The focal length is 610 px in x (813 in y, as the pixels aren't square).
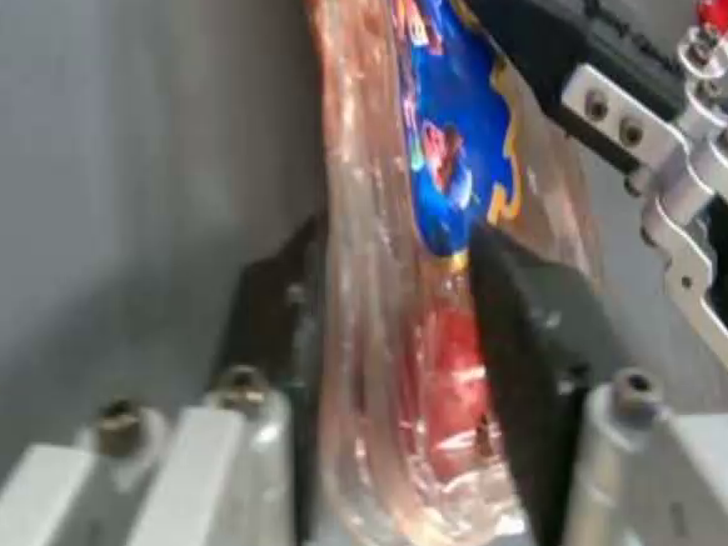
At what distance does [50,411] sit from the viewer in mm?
97

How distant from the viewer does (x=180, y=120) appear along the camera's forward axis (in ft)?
0.415

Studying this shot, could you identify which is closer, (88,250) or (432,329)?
(88,250)

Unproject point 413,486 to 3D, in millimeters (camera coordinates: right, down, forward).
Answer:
(10, 34, 130)

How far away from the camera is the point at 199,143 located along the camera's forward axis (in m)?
0.129

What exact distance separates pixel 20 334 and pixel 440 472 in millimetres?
83

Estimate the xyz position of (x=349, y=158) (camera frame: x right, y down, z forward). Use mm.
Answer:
(-3, -19, 132)

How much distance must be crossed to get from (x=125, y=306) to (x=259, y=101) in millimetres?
51

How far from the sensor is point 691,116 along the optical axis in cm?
15.8

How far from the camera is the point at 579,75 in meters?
0.160

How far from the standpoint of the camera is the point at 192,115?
129mm

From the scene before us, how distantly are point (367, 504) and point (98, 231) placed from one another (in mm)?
67

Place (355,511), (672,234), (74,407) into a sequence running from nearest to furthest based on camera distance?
(74,407) < (355,511) < (672,234)

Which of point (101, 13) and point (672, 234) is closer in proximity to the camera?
point (101, 13)

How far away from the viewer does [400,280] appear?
0.134 metres

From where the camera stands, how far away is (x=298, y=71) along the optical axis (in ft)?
0.507

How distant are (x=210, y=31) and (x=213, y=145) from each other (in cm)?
2.2

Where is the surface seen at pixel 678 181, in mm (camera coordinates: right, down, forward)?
(81, -18, 159)

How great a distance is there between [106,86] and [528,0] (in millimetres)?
105

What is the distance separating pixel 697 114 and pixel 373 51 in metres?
0.086

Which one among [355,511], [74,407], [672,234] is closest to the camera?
[74,407]

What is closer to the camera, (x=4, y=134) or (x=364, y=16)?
(x=4, y=134)

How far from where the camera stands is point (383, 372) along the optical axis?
129mm
